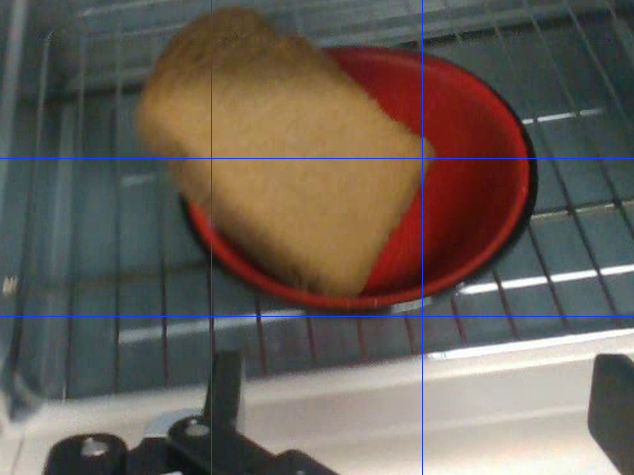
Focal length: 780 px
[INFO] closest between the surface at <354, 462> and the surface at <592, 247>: The surface at <354, 462>
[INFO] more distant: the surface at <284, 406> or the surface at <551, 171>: The surface at <551, 171>
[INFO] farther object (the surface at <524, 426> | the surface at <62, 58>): The surface at <62, 58>
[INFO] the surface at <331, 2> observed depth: 57.7 centimetres
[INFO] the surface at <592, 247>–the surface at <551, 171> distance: 5.8 centimetres
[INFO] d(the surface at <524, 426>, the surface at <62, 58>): 40.9 centimetres
